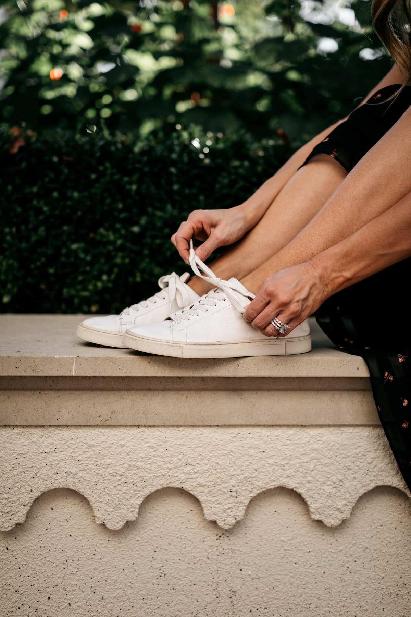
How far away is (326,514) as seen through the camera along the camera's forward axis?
1222 mm

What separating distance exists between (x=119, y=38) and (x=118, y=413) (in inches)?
115

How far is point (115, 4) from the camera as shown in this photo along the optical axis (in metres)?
3.25

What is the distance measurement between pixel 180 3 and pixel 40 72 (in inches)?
61.5

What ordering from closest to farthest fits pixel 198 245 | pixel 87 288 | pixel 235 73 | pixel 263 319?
pixel 263 319, pixel 198 245, pixel 87 288, pixel 235 73

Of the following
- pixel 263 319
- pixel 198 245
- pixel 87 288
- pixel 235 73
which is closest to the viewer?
pixel 263 319

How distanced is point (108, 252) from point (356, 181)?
135 centimetres

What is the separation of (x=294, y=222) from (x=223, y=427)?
69cm

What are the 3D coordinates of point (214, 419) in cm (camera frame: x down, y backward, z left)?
(31, -122, -3)

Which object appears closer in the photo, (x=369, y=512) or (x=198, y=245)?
(x=369, y=512)

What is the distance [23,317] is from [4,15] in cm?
347

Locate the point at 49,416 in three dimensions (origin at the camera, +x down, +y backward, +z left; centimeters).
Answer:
(29, -120, 43)

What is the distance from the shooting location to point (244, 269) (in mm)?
1470

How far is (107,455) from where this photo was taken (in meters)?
1.20

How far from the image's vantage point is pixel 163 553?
1211mm

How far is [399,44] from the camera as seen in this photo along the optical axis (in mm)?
1298

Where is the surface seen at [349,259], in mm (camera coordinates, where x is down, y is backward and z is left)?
(-125, -1139, -372)

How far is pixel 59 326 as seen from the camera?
1.79m

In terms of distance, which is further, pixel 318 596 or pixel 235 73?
pixel 235 73

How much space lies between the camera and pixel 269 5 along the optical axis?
9.62 ft

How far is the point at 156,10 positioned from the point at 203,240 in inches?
111

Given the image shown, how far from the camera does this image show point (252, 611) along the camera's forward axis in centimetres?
121
